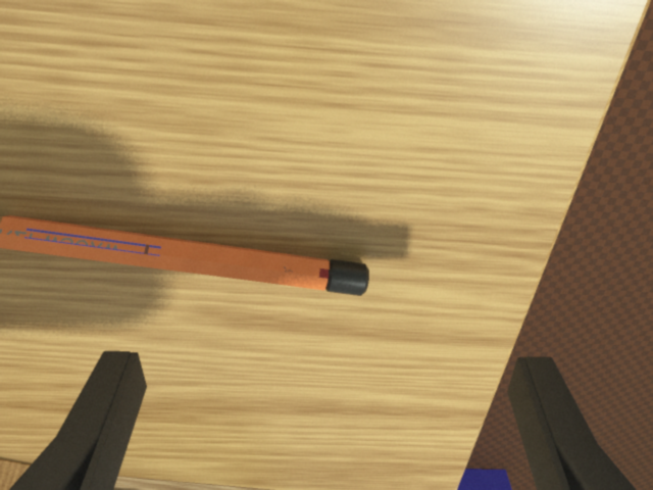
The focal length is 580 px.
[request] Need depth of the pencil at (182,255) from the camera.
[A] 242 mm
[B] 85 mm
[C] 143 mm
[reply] [C] 143 mm
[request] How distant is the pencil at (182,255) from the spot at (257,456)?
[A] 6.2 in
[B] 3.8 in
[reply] [B] 3.8 in
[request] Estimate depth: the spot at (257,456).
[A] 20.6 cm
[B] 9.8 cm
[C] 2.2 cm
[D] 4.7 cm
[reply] [A] 20.6 cm
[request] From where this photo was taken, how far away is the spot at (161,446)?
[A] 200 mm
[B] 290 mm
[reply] [A] 200 mm
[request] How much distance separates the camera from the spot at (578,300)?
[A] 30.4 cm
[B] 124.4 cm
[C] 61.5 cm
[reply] [B] 124.4 cm
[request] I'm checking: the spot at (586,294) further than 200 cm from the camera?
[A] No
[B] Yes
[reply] [A] No
